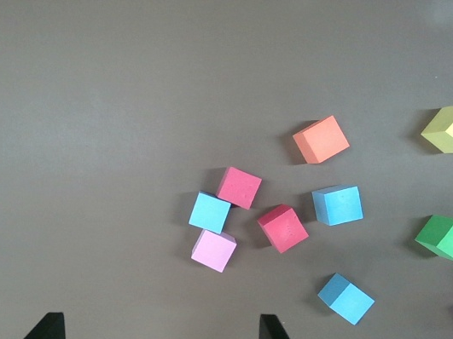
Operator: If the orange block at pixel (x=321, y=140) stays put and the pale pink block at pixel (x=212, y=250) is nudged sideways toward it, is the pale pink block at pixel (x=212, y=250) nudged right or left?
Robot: Right.
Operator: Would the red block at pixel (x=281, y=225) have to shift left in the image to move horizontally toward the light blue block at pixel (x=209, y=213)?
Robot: Yes.
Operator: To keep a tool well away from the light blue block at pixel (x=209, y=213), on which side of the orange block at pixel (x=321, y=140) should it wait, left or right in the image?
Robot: Right.
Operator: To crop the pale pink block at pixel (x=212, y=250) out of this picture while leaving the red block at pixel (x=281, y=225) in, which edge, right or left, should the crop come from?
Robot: Left.
